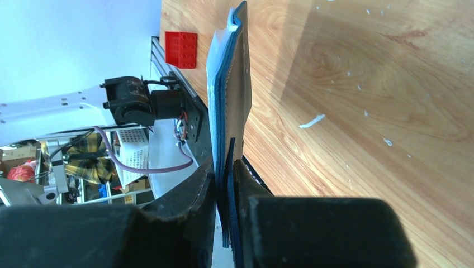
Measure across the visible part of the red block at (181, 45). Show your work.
True span: about 6.2 cm
Endpoints: (181, 32), (181, 68)
Span in pixels = 68 - 32 = 36 px
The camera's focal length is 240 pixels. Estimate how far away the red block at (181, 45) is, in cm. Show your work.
Distance = focal length * true span / span in pixels = 240 * 6.2 / 36 = 41.3 cm
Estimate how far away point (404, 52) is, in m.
0.156
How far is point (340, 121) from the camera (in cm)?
20.4
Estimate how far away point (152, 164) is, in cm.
92.3
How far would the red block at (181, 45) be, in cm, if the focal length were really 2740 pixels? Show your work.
Distance = focal length * true span / span in pixels = 2740 * 6.2 / 36 = 471.9 cm
